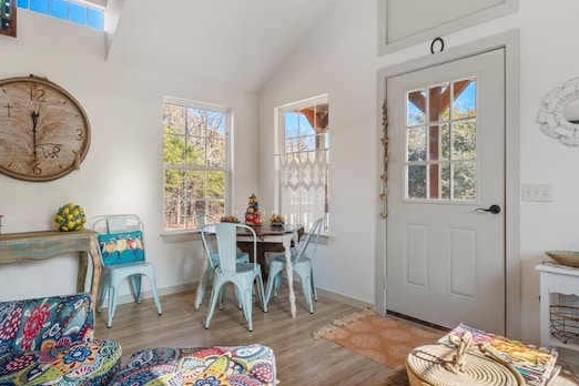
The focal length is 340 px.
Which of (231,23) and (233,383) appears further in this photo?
(231,23)

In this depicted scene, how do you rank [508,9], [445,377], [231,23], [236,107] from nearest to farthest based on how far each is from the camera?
[445,377]
[508,9]
[231,23]
[236,107]

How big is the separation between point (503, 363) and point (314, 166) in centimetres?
284

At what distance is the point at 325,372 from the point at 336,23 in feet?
10.5

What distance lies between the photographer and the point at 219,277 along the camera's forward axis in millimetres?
2845

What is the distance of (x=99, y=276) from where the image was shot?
9.33 feet

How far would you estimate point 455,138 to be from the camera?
2754 millimetres

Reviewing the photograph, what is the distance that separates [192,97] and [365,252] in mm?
2543

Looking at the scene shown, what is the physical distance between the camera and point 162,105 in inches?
144

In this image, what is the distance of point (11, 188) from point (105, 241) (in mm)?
857

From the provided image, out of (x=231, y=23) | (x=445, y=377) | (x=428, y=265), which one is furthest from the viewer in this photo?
(x=231, y=23)

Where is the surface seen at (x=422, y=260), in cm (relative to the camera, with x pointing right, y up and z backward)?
(112, -57, -296)

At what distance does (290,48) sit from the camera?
157 inches

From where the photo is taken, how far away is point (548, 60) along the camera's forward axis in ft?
7.41

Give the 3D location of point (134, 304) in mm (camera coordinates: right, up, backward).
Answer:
(-1552, -1113, -3429)

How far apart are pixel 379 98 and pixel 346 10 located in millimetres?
1027

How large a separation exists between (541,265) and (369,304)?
1555mm

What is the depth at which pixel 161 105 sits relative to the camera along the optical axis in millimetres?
3643

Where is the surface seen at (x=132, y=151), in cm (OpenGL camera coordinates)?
(-161, 43, -346)

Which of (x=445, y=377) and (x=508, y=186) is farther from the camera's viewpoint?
(x=508, y=186)

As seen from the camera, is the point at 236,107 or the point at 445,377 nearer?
the point at 445,377

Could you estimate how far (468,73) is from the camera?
2638 mm

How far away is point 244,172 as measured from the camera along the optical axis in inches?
172
